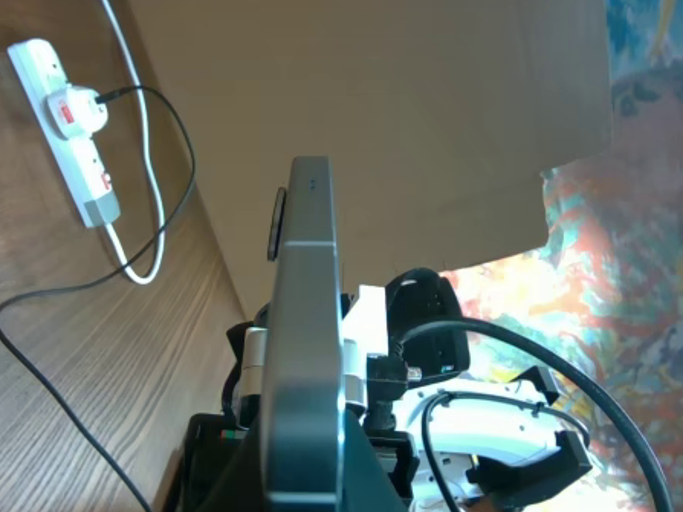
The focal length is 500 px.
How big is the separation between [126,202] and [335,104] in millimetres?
429

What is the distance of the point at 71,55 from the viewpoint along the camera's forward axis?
59.4cm

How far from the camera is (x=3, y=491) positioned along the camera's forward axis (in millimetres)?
349

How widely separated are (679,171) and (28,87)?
2.80 meters

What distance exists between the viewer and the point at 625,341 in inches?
109.04

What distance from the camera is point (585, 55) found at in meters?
0.89

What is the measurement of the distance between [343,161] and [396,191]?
119 millimetres

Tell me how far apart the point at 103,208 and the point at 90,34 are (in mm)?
292

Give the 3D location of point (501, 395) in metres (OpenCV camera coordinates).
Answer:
(0.131, 0.114, 0.414)

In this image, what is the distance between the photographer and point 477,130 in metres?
0.93

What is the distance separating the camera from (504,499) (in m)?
0.45

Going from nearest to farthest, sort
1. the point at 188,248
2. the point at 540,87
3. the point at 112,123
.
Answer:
the point at 112,123, the point at 188,248, the point at 540,87

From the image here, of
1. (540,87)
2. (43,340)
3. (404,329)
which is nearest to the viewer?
(404,329)

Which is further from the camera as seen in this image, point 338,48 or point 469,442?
point 338,48

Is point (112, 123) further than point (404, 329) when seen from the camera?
Yes

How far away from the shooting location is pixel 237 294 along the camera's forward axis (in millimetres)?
1037

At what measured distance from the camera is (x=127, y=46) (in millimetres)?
779

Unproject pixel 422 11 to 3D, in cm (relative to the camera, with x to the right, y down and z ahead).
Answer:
(13.7, -41.7, 85.3)

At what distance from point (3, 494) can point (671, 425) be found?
11.416 ft

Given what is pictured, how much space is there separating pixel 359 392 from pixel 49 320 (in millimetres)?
397

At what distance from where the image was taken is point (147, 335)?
0.62m

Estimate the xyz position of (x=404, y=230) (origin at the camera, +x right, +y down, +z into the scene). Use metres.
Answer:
(0.122, -0.051, 0.991)

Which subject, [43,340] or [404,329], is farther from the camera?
[43,340]
